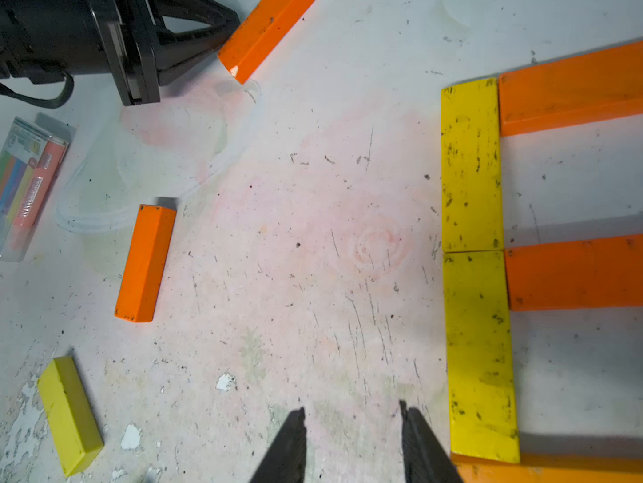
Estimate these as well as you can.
By my estimate, the spot at pixel column 176, row 405 is 9 inches from the camera.
Going straight from the spot at pixel column 122, row 271 to the spot at pixel column 176, row 405 covers 5 inches.
By my estimate, the spot at pixel column 122, row 271 is 12 inches from the camera.
The estimated distance from the spot at pixel column 169, row 306 to the spot at pixel column 7, row 475 is 10 inches.
The range from the camera to the spot at pixel column 7, row 475 is 12 inches.
